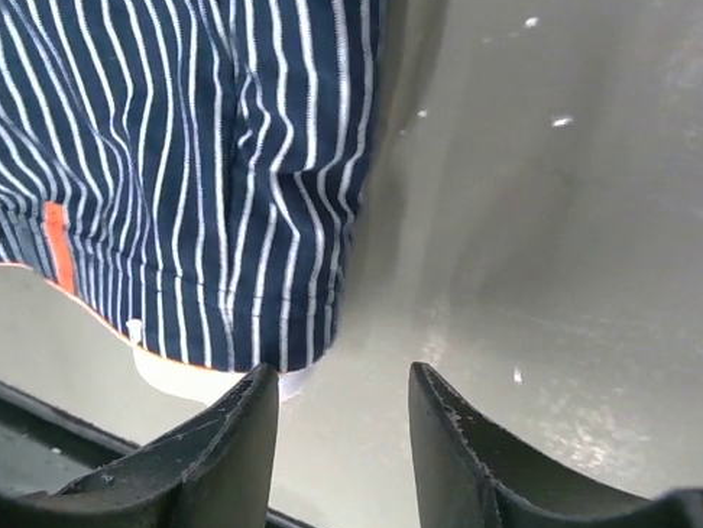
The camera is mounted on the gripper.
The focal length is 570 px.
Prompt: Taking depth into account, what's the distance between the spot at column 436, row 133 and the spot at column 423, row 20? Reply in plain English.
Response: Around 2.4 centimeters, point to point.

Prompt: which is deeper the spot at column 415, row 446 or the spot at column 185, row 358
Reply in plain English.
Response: The spot at column 185, row 358 is the farther one.

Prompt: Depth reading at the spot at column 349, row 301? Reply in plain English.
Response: I'd say 16.8 centimeters.

